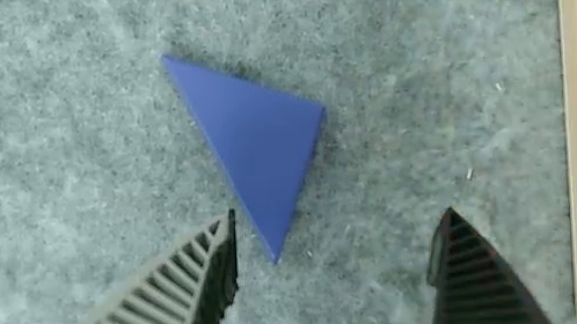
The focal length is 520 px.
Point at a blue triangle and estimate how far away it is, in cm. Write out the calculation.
Pixel: (252, 129)
Edges: (219, 159), (320, 104)
Apparent size = sqrt((320 - 219)^2 + (159 - 104)^2) = 115 px
Real size: about 3.3 cm
Depth = focal length * real size / apparent size = 520 * 3.3 / 115 = 14.9 cm
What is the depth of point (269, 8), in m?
0.16
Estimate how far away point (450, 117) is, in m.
0.16
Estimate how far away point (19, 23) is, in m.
0.15
